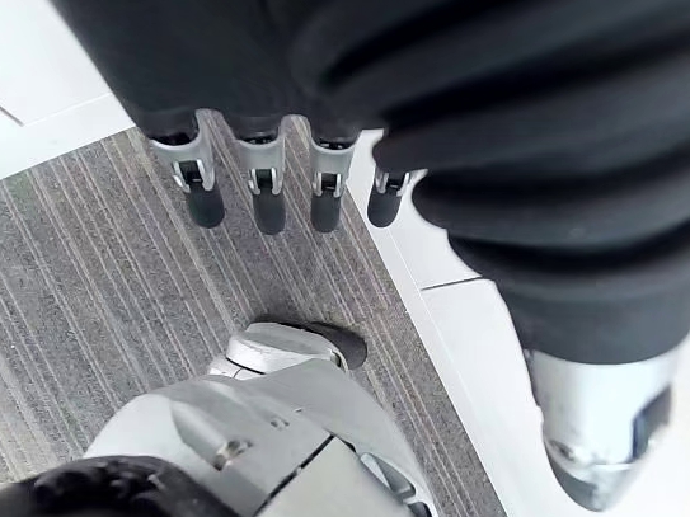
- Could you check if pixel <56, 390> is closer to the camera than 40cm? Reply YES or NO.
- NO
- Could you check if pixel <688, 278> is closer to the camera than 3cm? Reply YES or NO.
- NO
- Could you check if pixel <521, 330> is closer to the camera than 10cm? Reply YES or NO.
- YES
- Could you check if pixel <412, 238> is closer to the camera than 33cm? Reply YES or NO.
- NO
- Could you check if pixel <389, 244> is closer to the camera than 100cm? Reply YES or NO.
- YES
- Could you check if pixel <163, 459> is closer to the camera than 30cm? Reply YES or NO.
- YES
